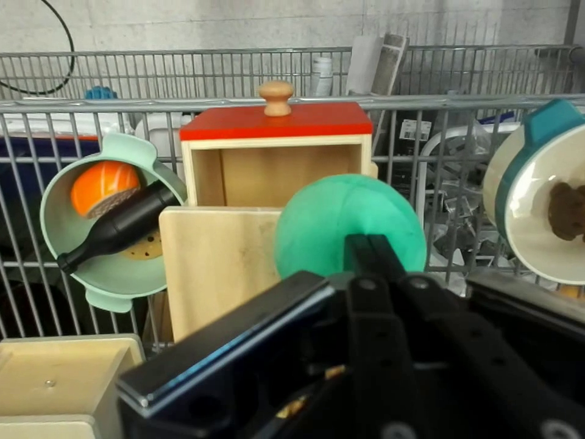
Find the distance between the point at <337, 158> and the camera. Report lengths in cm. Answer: 34.4cm
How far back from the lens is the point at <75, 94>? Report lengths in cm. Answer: 102.6cm
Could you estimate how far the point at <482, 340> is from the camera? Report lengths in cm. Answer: 9.6cm
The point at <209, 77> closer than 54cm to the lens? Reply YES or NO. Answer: NO
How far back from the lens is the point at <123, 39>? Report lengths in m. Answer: 1.002m
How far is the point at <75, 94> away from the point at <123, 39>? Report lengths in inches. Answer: 6.6in
